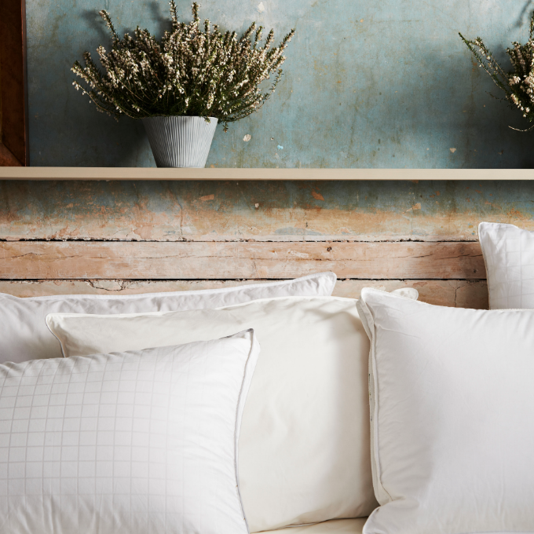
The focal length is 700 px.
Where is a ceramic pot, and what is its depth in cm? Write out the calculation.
Location: (180, 140)
Edge pixels: (148, 139), (213, 140)
Size in the image = sqrt((213 - 148)**2 + (140 - 139)**2) = 65 px
Actual size ~ 9.8 cm
Distance from the camera = focal length * actual size / size in the image = 700 * 9.8 / 65 = 105.5 cm
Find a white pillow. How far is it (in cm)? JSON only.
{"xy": [19, 316], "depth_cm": 99.3}
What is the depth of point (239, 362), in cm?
86.6
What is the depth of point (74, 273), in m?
1.163
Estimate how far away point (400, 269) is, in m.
1.184
